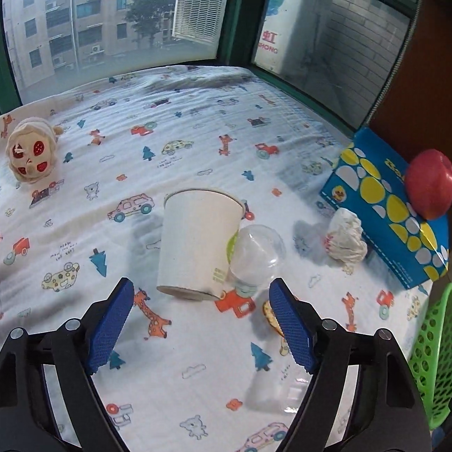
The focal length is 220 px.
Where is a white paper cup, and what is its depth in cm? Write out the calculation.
Location: (201, 218)
Endpoints: (161, 240), (226, 246)
Size in pixels = sqrt((226 - 161)^2 + (246 - 240)^2) = 65 px
Physical size ≈ 5.4 cm
Depth = focal length * physical size / size in pixels = 220 * 5.4 / 65 = 18.3 cm
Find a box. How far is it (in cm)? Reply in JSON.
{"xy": [366, 181], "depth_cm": 19.8}
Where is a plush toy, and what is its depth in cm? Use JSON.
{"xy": [31, 143], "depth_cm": 19.5}
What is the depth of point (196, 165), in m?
0.28
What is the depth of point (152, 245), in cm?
21.6
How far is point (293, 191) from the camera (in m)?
0.27
